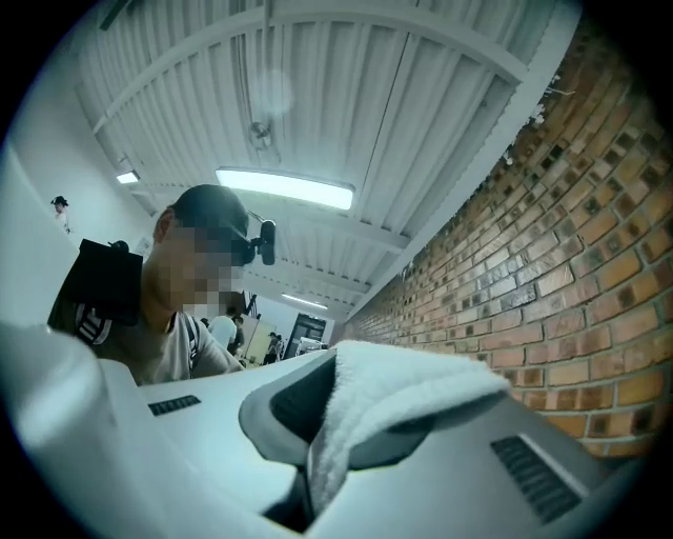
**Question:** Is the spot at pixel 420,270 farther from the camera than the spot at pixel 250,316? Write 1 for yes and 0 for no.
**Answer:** 0

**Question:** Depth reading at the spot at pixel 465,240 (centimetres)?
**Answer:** 68

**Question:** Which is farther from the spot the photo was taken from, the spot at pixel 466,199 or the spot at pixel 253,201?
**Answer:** spot at pixel 253,201

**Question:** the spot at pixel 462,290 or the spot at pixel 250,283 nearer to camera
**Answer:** spot at pixel 462,290

